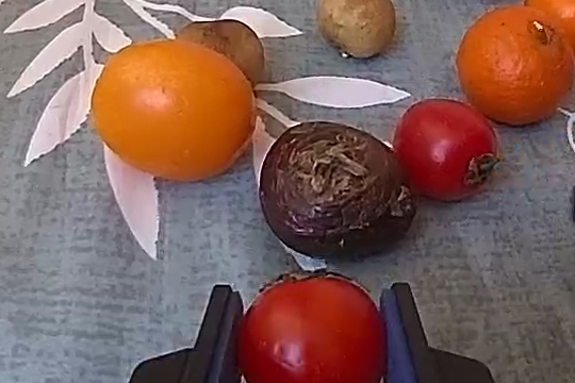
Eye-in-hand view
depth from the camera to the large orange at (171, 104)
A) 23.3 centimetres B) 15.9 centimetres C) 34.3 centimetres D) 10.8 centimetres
B)
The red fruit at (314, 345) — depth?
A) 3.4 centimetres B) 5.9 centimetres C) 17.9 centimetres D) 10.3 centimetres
D)
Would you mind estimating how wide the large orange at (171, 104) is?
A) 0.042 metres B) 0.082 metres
A)
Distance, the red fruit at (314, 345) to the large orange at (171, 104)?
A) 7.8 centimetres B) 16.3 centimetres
A)
